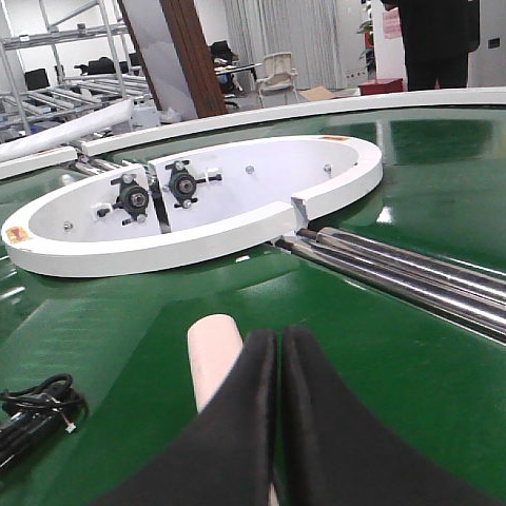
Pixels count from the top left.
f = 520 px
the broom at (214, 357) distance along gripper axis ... 19.4 centimetres
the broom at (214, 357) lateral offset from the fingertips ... left by 3.9 centimetres
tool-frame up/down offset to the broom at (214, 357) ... down by 13.0 centimetres
